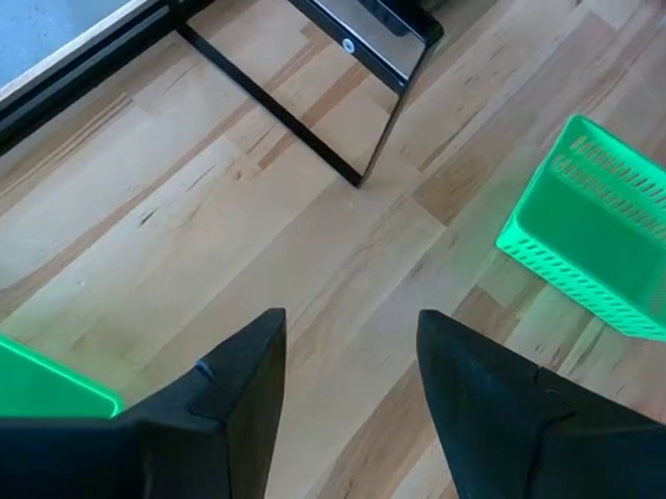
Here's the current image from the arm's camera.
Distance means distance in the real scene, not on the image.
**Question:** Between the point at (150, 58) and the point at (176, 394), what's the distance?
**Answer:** 0.362 metres

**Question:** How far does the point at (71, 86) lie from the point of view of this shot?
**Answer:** 0.328 metres

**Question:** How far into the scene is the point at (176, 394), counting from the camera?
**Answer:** 0.064 metres

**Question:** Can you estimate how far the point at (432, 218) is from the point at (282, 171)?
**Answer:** 0.123 metres

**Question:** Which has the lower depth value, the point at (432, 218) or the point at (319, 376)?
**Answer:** The point at (319, 376)

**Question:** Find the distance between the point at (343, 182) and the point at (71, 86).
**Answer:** 0.216 metres

